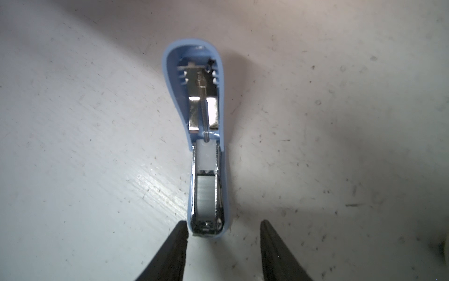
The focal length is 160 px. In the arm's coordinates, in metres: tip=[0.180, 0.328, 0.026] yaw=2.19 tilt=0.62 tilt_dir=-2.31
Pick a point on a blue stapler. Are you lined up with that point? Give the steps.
Blue stapler: pixel (192, 65)
Going straight down, the gripper lands at: (222, 226)
Offset right in the image ≈ -0.007 m
Offset up in the image ≈ 0.078 m
Image right, in the arm's axes = (cos(yaw), sin(yaw)) = (cos(2.19), sin(2.19)) = (-0.580, 0.814)
Image up, in the arm's axes = (-sin(yaw), cos(yaw)) = (-0.814, -0.580)
Move = offset right · image right + offset up · image up = -0.007 · (-0.580, 0.814) + 0.078 · (-0.814, -0.580) = (-0.059, -0.051) m
Target = tip + move = (0.180, 0.328) + (-0.059, -0.051) = (0.121, 0.277) m
Length of the move = √((-0.059)² + (-0.051)²) = 0.078 m
Lined up (within 0.02 m)? 0.078 ≥ 0.02, so no
